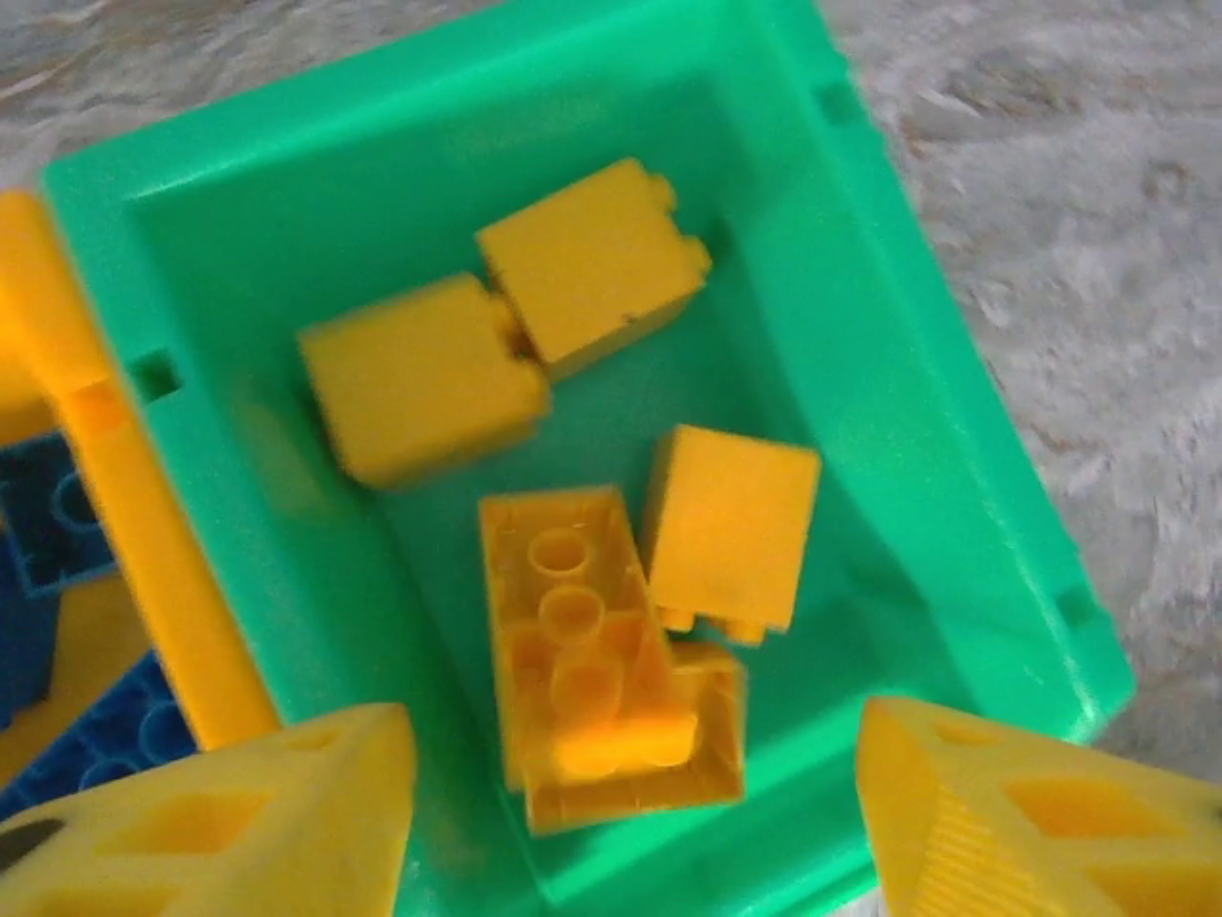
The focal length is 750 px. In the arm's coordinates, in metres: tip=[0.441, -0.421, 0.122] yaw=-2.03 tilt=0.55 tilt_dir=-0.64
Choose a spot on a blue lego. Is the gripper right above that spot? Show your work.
Blue lego: pixel (58, 539)
Where the gripper would land: (603, 670)
Offset right in the picture ≈ -0.112 m
Offset up in the picture ≈ 0.025 m
Picture right, in the arm's axes = (cos(yaw), sin(yaw)) = (cos(-2.03), sin(-2.03)) = (-0.443, -0.896)
Picture up, in the arm's axes = (-sin(yaw), cos(yaw)) = (0.896, -0.443)
Move = offset right × picture right + offset up × picture up = -0.112 × (-0.443, -0.896) + 0.025 × (0.896, -0.443) = (0.072, 0.089) m
Target = tip + move = (0.441, -0.421) + (0.072, 0.089) = (0.513, -0.332) m
Distance to move = √(0.072² + 0.089²) = 0.114 m
Lined up (within 0.02 m)? 0.114 ≥ 0.02, so no
